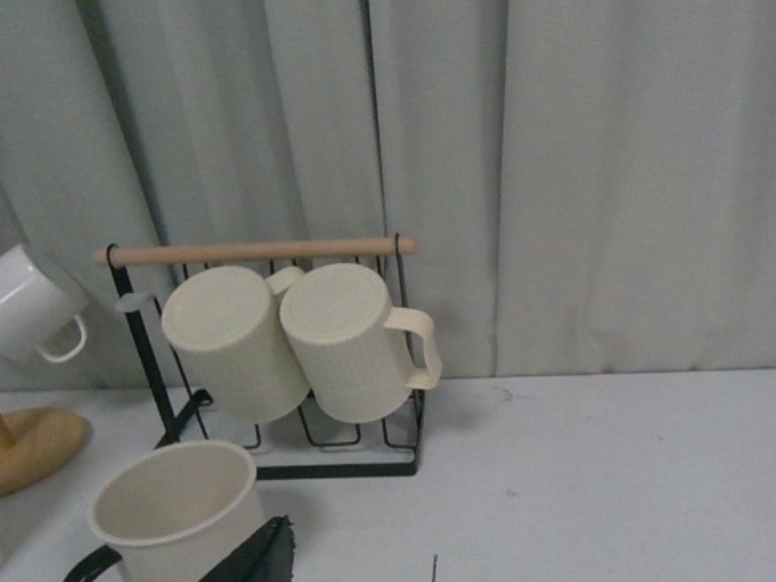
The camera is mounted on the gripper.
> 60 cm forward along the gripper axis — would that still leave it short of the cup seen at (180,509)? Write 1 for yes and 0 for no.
0
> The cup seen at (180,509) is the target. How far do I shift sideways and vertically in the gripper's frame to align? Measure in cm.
Move 21.0 cm to the left and 21.8 cm down.
